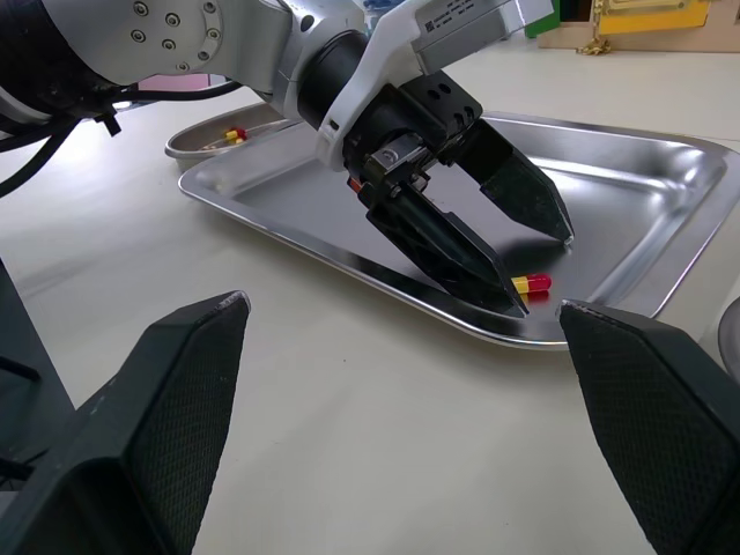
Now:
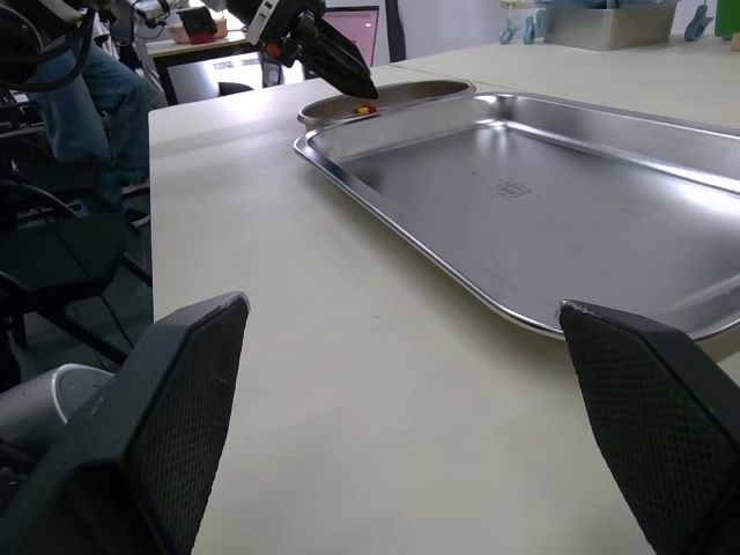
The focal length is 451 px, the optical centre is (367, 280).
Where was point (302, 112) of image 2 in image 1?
[169, 146]
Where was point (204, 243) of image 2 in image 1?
[107, 316]
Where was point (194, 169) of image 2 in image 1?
[51, 226]
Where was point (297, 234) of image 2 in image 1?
[217, 284]
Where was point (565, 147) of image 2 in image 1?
hidden
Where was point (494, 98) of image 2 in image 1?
hidden
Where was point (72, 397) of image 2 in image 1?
out of view
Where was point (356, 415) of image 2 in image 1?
[375, 471]
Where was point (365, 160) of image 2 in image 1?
[258, 189]
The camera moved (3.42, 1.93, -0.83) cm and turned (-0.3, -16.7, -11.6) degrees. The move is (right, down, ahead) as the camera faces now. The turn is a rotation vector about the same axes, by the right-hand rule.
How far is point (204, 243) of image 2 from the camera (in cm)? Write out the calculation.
Match in image 1: (107, 316)
Lens distortion: small
With the camera's turn undone = (107, 316) rotated by (0.3, 16.7, 11.6) degrees = (259, 275)
Parallax in x = 259 − 204 = 55 px
Pixels from centre = 259 − 367 = -108 px
Depth = (focal length × move right − pixels from centre × move ahead) ÷ parallax = (451 × 3.42 − (-108) × (-0.83)) ÷ 55 = (1542.42 − 89.64) ÷ 55 = 1452.78 ÷ 55 = 26.4 cm
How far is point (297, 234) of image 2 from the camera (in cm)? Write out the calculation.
Match in image 1: (217, 284)
Lens distortion: small
With the camera's turn undone = (217, 284) rotated by (0.3, 16.7, 11.6) degrees = (355, 266)
Parallax in x = 355 − 297 = 58 px
Pixels from centre = 355 − 367 = -12 px
Depth = (focal length × move right − pixels from centre × move ahead) ÷ parallax = (451 × 3.42 − (-12) × (-0.83)) ÷ 58 = (1542.42 − 9.96) ÷ 58 = 1532.46 ÷ 58 = 26.4 cm
